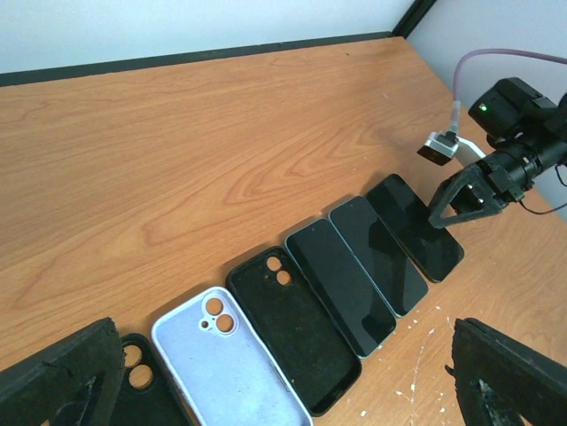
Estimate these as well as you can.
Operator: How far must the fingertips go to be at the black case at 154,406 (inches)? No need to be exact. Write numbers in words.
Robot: Nine inches.
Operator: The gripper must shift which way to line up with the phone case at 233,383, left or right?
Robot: Left.
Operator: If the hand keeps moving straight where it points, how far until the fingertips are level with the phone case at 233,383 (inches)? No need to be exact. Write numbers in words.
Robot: Five inches.
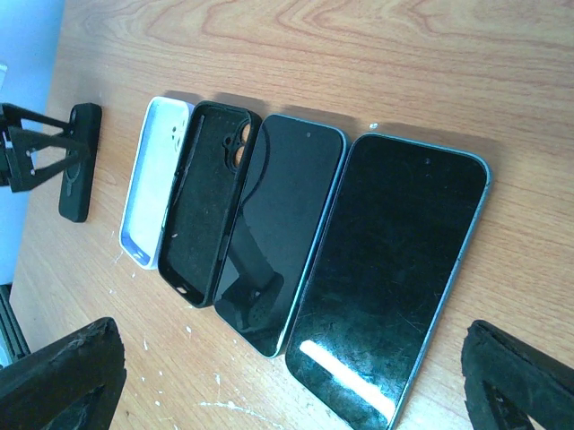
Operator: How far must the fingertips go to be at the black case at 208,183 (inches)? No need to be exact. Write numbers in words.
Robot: Eight inches.
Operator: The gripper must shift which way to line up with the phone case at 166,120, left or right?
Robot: Left.
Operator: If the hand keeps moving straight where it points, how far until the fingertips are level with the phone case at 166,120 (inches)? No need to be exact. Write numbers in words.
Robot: Ten inches.
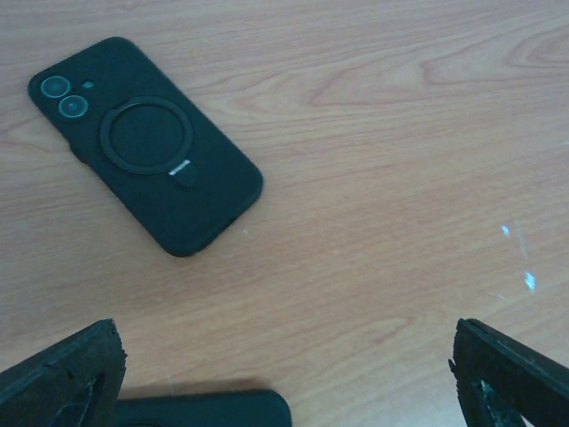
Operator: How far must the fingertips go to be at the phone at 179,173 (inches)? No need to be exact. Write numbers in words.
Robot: Six inches.
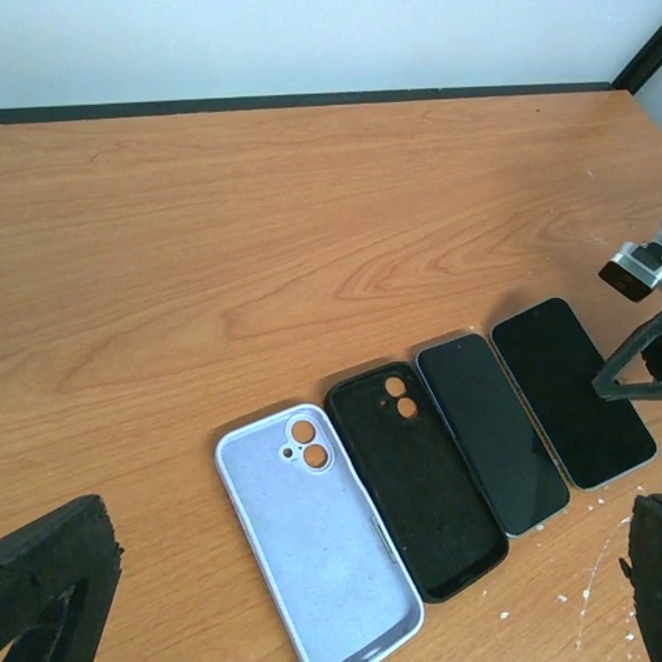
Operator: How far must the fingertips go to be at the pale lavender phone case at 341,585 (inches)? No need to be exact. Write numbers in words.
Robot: Ten inches.
